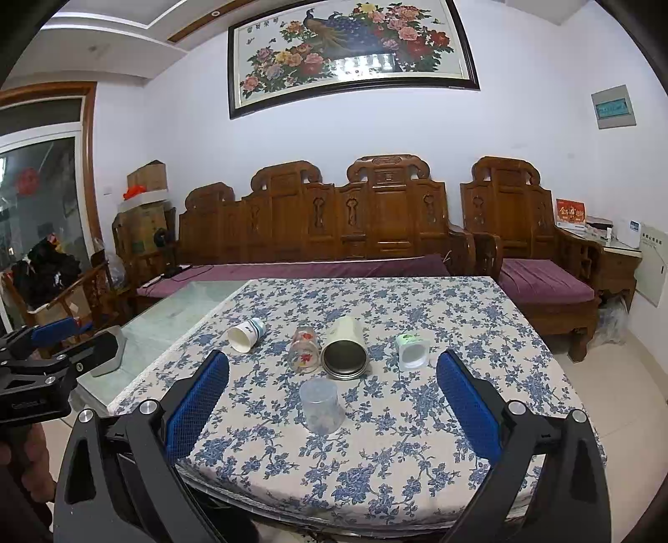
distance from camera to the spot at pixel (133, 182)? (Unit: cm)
173.9
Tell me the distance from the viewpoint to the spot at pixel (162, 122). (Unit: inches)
67.9
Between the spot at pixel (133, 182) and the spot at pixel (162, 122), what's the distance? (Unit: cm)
65.3
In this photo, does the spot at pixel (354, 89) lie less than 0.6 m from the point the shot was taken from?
No.
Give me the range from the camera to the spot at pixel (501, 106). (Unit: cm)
113.4
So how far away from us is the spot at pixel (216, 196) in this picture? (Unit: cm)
181.9
